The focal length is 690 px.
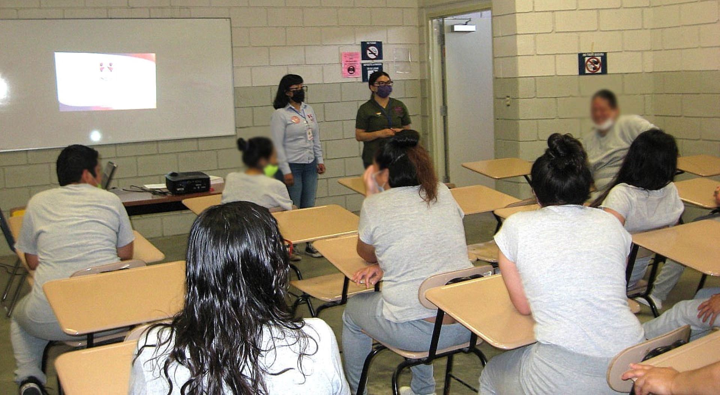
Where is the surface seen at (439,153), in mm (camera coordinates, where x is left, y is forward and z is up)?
(-852, 7375, 475)

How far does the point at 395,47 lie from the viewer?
7.14 m

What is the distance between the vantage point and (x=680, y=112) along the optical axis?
5965mm

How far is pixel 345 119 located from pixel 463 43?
150 centimetres

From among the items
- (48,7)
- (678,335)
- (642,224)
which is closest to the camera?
(678,335)

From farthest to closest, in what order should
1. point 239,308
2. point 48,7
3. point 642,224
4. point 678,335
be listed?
point 48,7, point 642,224, point 678,335, point 239,308

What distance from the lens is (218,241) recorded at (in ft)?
4.27

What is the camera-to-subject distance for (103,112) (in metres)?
5.99

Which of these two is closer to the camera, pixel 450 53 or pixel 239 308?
pixel 239 308

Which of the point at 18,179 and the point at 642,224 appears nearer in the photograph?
the point at 642,224

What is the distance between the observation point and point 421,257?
2500 mm

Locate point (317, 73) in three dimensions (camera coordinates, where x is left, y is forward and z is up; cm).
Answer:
(42, 678, 122)

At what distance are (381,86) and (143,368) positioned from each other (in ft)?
14.0

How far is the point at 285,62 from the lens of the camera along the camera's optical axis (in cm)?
662

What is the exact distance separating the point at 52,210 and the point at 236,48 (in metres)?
3.81

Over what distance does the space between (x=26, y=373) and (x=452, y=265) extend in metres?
1.86

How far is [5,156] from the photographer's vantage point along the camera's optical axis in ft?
18.7

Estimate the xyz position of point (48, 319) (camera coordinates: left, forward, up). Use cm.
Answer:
(125, 276, -49)

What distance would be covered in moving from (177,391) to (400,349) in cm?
132

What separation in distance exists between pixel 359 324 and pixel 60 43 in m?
4.35

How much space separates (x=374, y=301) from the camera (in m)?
2.63

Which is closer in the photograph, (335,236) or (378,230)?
(378,230)

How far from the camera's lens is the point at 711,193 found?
13.1ft
